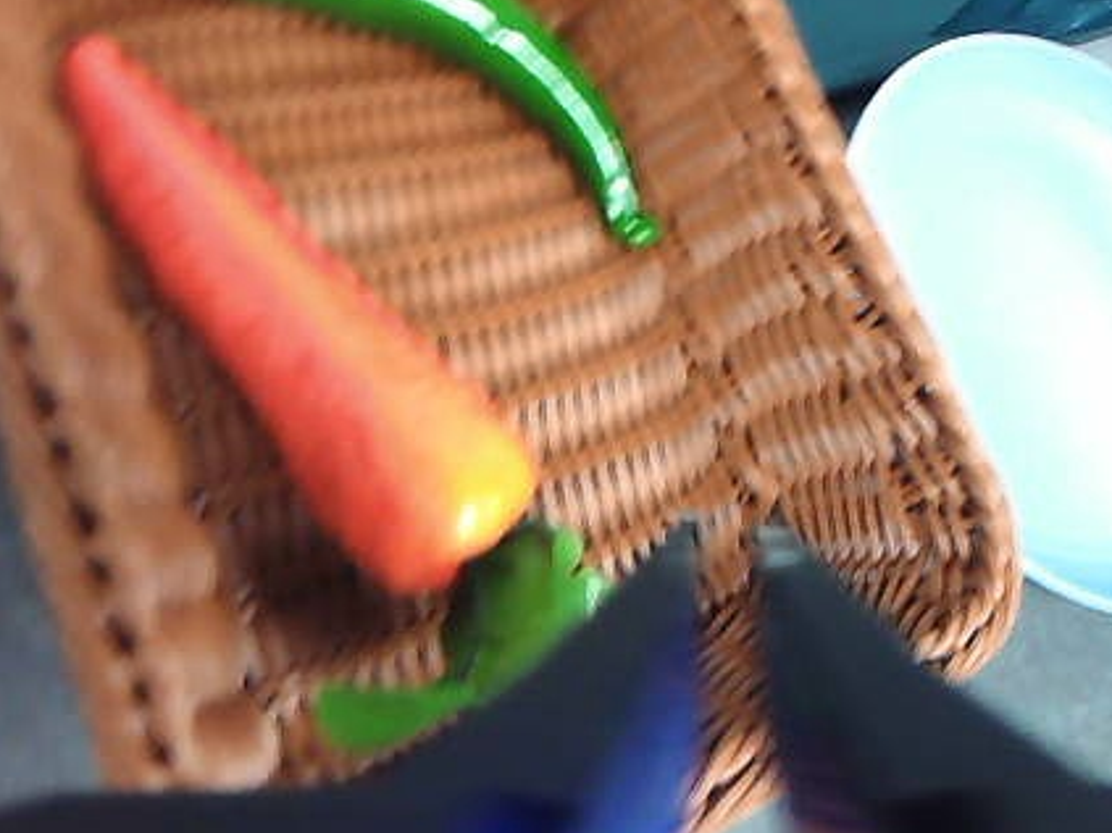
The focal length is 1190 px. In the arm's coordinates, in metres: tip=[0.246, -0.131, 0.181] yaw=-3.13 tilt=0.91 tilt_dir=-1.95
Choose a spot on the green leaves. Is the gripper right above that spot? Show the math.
Green leaves: at (487, 618)
Spot straight below the gripper: (389, 770)
Error right in the image ~ 0.006 m
Error up in the image ~ 0.024 m
Image right, in the arm's axes = (cos(yaw), sin(yaw)) = (cos(-3.13), sin(-3.13)) = (-1.000, -0.012)
Image up, in the arm's axes = (-sin(yaw), cos(yaw)) = (0.012, -1.000)
Move = error right * image right + error up * image up = 0.006 * (-1.000, -0.012) + 0.024 * (0.012, -1.000) = (-0.006, -0.024) m
New position = tip + move = (0.246, -0.131) + (-0.006, -0.024) = (0.240, -0.155) m
Distance to move = sqrt((-0.006)**2 + (-0.024)**2) = 0.025 m
Lined up (within 0.02 m)? 0.025 >= 0.02, so no
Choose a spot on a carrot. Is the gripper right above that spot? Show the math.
Carrot: at (293, 316)
Spot straight below the gripper: (389, 770)
Error right in the image ~ -0.039 m
Error up in the image ~ 0.081 m
Image right, in the arm's axes = (cos(yaw), sin(yaw)) = (cos(-3.13), sin(-3.13)) = (-1.000, -0.012)
Image up, in the arm's axes = (-sin(yaw), cos(yaw)) = (0.012, -1.000)
Move = error right * image right + error up * image up = -0.039 * (-1.000, -0.012) + 0.081 * (0.012, -1.000) = (0.040, -0.081) m
New position = tip + move = (0.246, -0.131) + (0.040, -0.081) = (0.286, -0.212) m
Distance to move = sqrt(0.040**2 + (-0.081)**2) = 0.090 m
Lined up (within 0.02 m)? 0.090 >= 0.02, so no
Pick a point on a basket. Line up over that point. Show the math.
Basket: at (881, 450)
Spot straight below the gripper: (389, 770)
Error right in the image ~ 0.103 m
Error up in the image ~ 0.074 m
Image right, in the arm's axes = (cos(yaw), sin(yaw)) = (cos(-3.13), sin(-3.13)) = (-1.000, -0.012)
Image up, in the arm's axes = (-sin(yaw), cos(yaw)) = (0.012, -1.000)
Move = error right * image right + error up * image up = 0.103 * (-1.000, -0.012) + 0.074 * (0.012, -1.000) = (-0.102, -0.075) m
New position = tip + move = (0.246, -0.131) + (-0.102, -0.075) = (0.144, -0.206) m
Distance to move = sqrt((-0.102)**2 + (-0.075)**2) = 0.127 m
Lined up before the move (within 0.02 m)? 0.127 >= 0.02, so no
